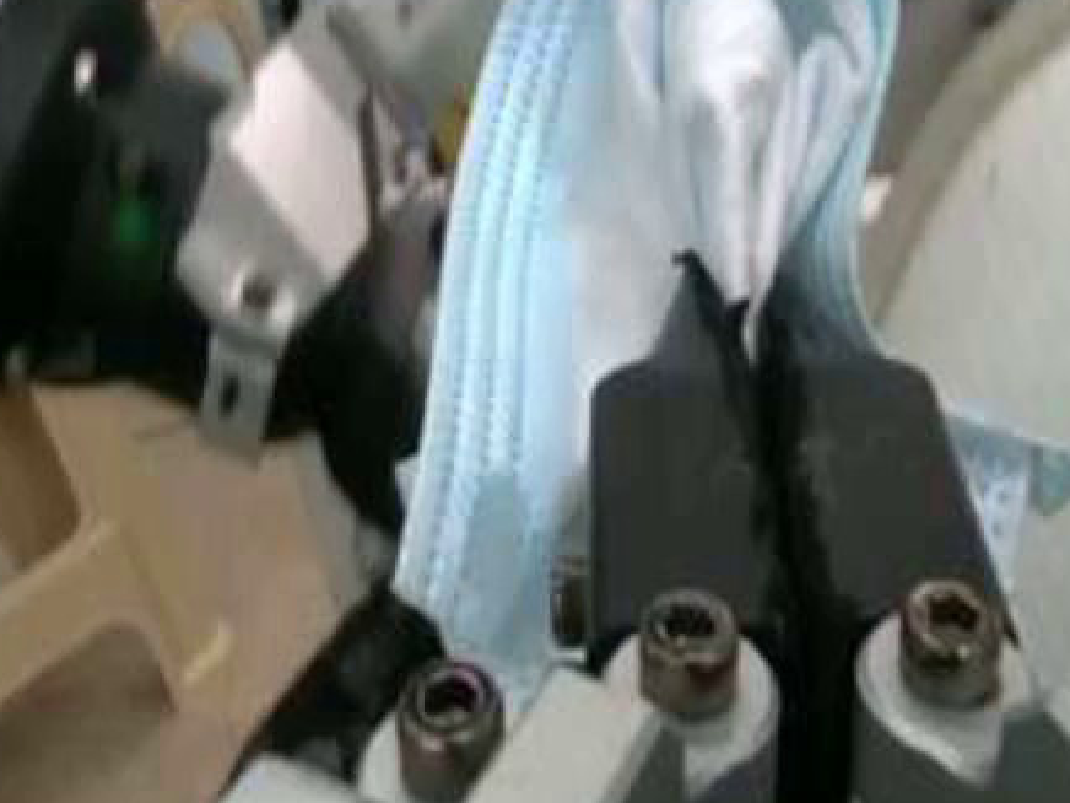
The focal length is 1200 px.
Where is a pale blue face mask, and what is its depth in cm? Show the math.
Position in the image: (690, 40)
Edges: (451, 224), (858, 285)
Apparent span = √((858 - 451)² + (285 - 224)²) = 412 px
True span ≈ 4.6 cm
Distance = focal length · true span / apparent span = 1200 · 4.6 / 412 = 13.4 cm
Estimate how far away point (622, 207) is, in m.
0.14
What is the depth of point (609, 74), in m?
0.14
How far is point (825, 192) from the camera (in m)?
0.13
